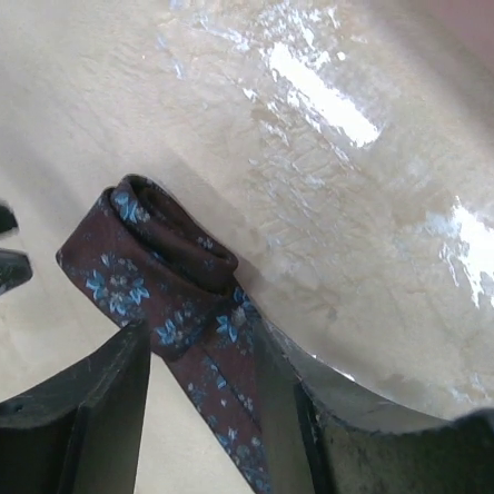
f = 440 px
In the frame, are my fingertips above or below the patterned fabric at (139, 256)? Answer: below
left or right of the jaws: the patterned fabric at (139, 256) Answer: left
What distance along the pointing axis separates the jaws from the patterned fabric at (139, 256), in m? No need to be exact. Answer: 0.04
